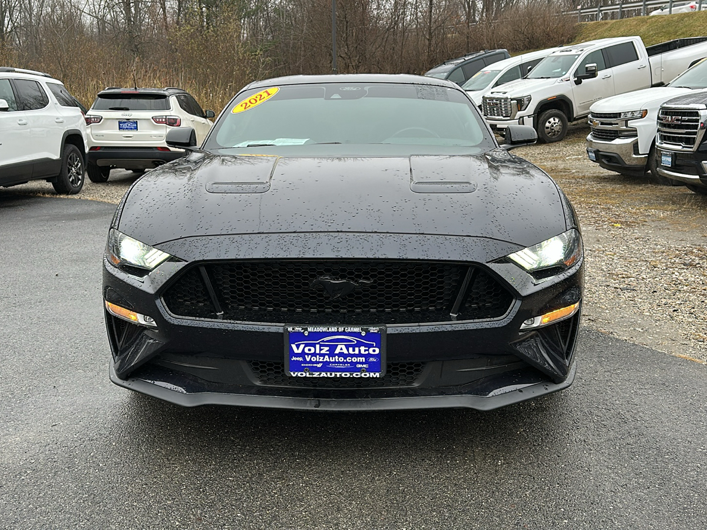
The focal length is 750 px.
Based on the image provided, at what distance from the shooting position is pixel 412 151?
3.99 m

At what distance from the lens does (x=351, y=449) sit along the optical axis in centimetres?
298

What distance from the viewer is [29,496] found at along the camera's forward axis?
259 centimetres

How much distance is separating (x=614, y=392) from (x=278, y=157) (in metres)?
1.99

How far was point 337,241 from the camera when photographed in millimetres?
2705

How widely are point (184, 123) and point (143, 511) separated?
10.7 metres

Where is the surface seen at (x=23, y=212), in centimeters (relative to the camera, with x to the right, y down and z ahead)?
(-418, -66, 944)

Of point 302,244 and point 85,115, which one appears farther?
point 85,115

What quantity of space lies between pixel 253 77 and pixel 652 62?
13.3 metres

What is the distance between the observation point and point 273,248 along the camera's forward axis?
2.68 meters

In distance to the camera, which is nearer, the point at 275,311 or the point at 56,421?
the point at 275,311

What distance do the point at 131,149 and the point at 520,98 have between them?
868 cm

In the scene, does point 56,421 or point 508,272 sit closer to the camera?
point 508,272

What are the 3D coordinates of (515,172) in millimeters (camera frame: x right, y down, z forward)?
(762, -436, 3541)

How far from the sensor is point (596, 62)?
17.4 metres

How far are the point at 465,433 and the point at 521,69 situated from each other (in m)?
18.6

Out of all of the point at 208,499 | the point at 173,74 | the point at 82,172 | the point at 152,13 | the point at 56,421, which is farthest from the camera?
the point at 152,13

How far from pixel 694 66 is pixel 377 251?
441 inches

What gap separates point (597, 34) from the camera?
1438 inches

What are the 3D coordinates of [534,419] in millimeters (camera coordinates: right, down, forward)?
(783, 669, 3258)

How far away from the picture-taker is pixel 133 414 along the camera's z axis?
130 inches

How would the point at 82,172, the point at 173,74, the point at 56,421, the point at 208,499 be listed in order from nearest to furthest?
1. the point at 208,499
2. the point at 56,421
3. the point at 82,172
4. the point at 173,74

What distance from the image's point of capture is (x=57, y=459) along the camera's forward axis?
9.40ft
